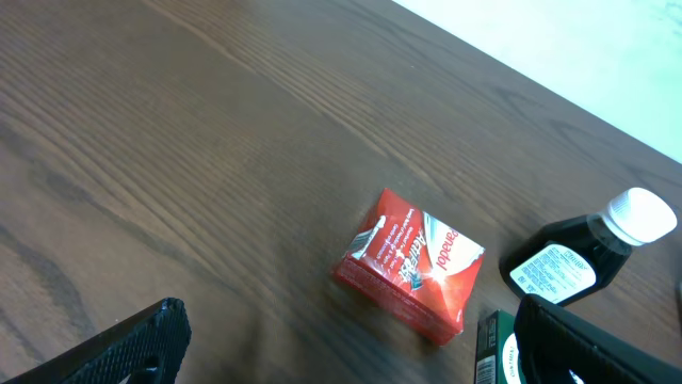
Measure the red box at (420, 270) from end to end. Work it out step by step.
True size ≈ 8.0 cm
Edge pixels: (359, 232), (467, 300)
Size in the image = √((467 − 359)² + (300 − 232)²) = 128 px
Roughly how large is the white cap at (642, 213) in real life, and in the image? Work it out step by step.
True size ≈ 3.3 cm
Edge pixels: (619, 237), (659, 197)
Size in the image = √((659 − 619)² + (237 − 197)²) = 57 px
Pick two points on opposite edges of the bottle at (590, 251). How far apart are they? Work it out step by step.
True size ≈ 4.7 cm
Edge pixels: (574, 218), (607, 284)
Size in the image = √((607 − 574)² + (284 − 218)²) = 74 px
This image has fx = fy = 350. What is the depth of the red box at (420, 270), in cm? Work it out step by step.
Depth = focal length × true size ÷ size in the image = 350 × 8.0 ÷ 128 = 21.9 cm
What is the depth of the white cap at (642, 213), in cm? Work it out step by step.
Depth = focal length × true size ÷ size in the image = 350 × 3.3 ÷ 57 = 20.3 cm
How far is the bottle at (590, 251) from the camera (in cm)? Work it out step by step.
Depth = focal length × true size ÷ size in the image = 350 × 4.7 ÷ 74 = 22.2 cm
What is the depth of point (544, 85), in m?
0.54
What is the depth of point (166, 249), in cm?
21.4
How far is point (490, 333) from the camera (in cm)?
22.4
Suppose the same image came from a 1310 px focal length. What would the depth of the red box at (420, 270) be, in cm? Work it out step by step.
Depth = focal length × true size ÷ size in the image = 1310 × 8.0 ÷ 128 = 81.9 cm
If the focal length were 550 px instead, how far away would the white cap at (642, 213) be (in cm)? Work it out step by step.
Depth = focal length × true size ÷ size in the image = 550 × 3.3 ÷ 57 = 31.8 cm
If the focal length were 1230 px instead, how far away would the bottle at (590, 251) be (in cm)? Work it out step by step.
Depth = focal length × true size ÷ size in the image = 1230 × 4.7 ÷ 74 = 78.1 cm
